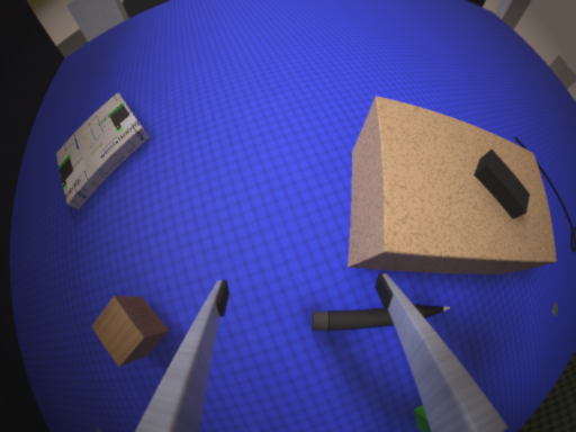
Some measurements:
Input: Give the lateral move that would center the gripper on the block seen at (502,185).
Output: 141 millimetres to the right
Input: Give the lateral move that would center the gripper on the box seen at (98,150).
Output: 235 millimetres to the left
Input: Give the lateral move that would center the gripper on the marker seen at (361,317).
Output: 49 millimetres to the right
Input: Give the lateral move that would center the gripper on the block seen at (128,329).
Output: 131 millimetres to the left
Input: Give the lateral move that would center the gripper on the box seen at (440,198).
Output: 87 millimetres to the right
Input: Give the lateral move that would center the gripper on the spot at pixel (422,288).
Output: 117 millimetres to the right
